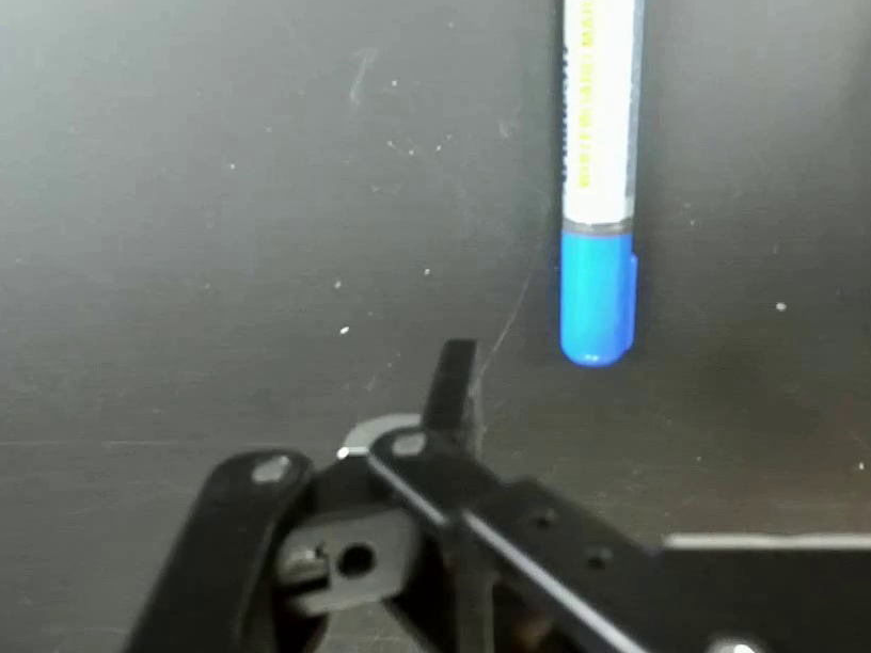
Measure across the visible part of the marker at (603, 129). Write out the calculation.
Actual span ≈ 1.8 cm
Edges: (565, 128), (636, 130)
Span in the image = √((636 - 565)² + (130 - 128)²) = 71 px
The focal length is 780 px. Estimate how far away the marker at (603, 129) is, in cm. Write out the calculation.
Depth = focal length × actual span / span in the image = 780 × 1.8 / 71 = 19.8 cm
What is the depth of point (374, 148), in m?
0.199
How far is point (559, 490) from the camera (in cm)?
23.4
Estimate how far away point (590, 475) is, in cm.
23.2
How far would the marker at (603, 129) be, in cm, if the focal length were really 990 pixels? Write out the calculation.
Depth = focal length × actual span / span in the image = 990 × 1.8 / 71 = 25.1 cm
